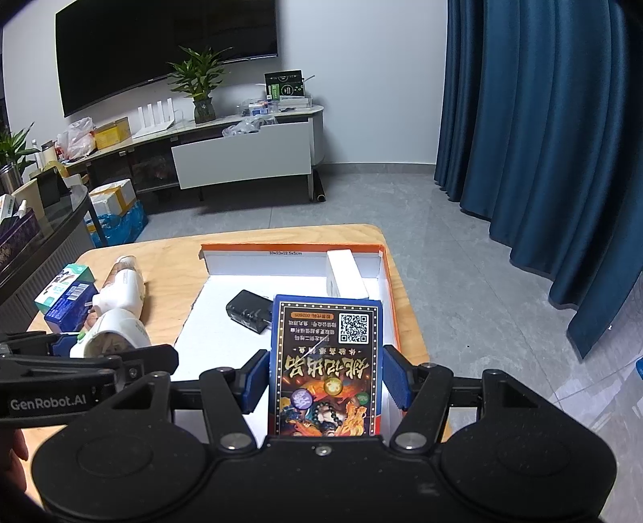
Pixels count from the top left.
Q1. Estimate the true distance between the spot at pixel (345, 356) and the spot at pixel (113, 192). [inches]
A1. Roughly 56.6 in in a straight line.

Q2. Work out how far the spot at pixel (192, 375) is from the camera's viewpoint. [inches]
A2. Roughly 10.0 in from the viewpoint.

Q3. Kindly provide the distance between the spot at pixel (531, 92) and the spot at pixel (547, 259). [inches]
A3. They're about 25.3 in apart.

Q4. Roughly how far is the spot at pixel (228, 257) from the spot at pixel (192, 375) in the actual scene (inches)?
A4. Estimated: 6.2 in.

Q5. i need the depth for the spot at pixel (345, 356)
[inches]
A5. Approximately 5.0 in.

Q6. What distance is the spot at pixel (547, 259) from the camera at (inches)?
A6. Around 36.1 in.

